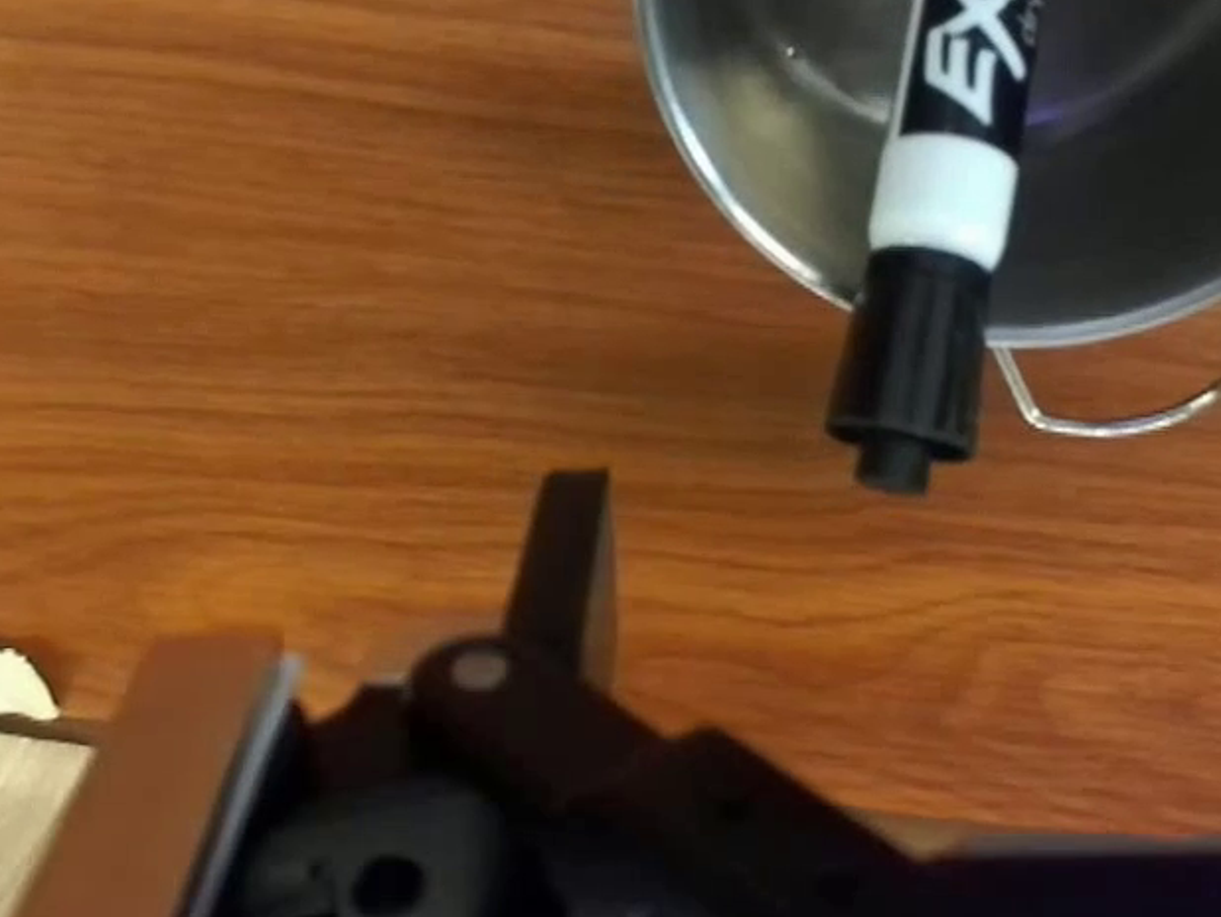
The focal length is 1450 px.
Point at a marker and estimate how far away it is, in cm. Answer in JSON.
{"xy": [911, 370], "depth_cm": 16.4}
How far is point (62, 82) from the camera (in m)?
0.244
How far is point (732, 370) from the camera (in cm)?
26.5
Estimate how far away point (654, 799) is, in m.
0.094
